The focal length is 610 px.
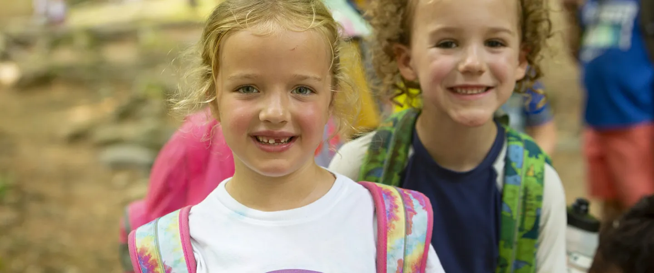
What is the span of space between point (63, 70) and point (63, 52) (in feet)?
3.06

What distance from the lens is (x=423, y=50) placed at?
1.53m

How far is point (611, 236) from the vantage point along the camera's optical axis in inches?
63.2

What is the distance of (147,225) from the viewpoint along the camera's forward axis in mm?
1238

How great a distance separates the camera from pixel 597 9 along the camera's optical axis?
3387 millimetres

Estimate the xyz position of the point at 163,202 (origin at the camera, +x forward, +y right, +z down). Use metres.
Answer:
(1.87, -0.50, 0.20)

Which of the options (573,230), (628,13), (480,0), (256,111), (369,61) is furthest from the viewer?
(628,13)

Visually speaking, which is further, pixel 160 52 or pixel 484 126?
pixel 160 52

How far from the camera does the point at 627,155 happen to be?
11.0 feet

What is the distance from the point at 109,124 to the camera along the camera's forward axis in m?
6.86

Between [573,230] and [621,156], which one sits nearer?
[573,230]

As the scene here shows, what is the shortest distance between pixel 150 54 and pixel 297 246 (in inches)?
327

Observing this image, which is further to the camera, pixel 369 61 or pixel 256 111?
pixel 369 61

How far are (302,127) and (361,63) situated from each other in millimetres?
1074

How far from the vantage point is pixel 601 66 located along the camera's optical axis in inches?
135

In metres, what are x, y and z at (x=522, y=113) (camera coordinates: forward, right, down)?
(2.61, 0.84, -0.10)

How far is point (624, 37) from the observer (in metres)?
3.32

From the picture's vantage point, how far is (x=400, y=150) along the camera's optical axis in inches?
63.1

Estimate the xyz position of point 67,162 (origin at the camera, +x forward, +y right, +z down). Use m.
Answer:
(5.88, -2.51, 0.25)

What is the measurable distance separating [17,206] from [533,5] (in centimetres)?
457

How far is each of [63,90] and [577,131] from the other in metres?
6.49

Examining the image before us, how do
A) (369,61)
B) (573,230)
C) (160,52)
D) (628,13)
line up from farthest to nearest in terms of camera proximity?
(160,52), (628,13), (369,61), (573,230)

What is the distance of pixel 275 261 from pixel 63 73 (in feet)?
27.1
